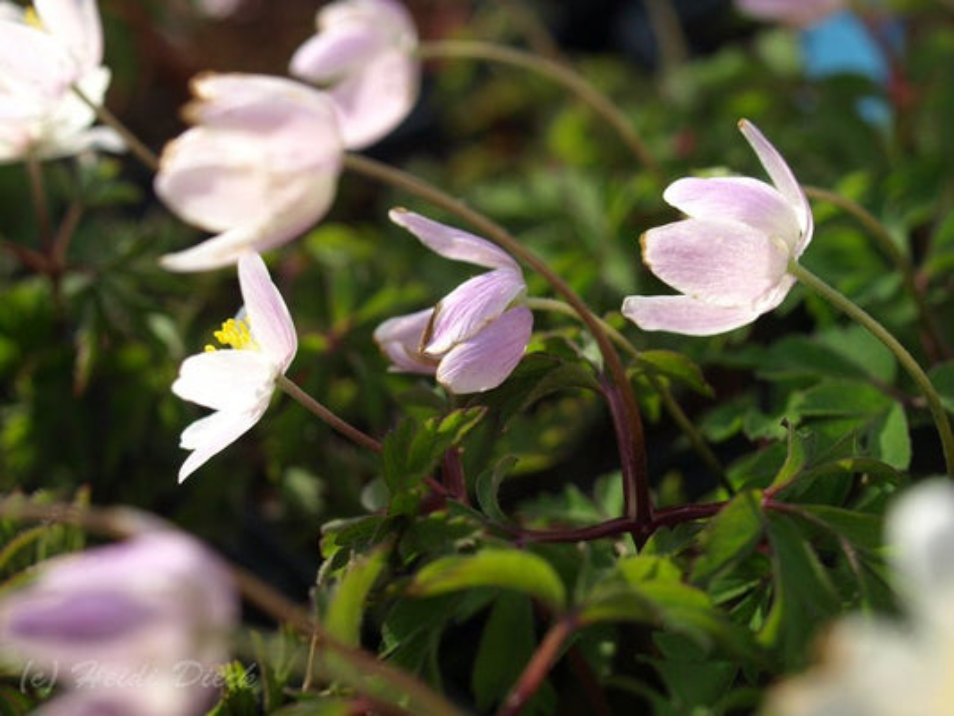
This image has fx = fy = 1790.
### Ranking the green leaf at (493,575) and the drooping flower at (237,367) by distance from the camera, which comes out farther?
The drooping flower

### I'd like the distance from the camera to the flower stem at (559,287). Use millimeters.
~249 millimeters

### What is the distance between the green leaf at (493,575) and the flower stem at (559,287), measured point to point in millimeters?
~56 millimeters

